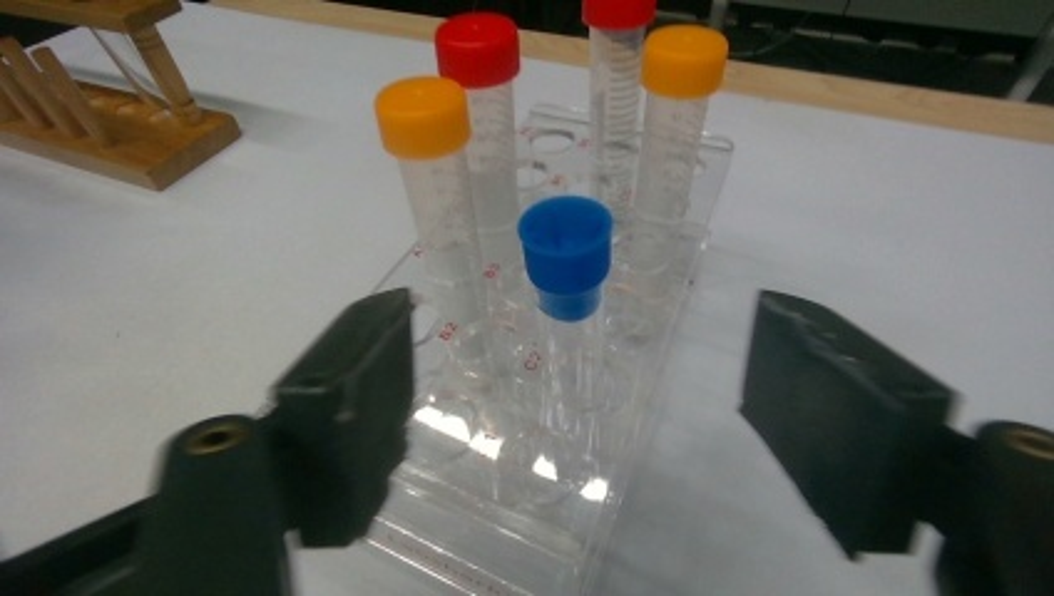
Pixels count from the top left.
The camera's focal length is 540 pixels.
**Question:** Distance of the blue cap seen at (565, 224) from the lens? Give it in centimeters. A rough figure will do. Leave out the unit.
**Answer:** 10

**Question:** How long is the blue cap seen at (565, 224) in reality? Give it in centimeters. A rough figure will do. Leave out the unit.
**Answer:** 2

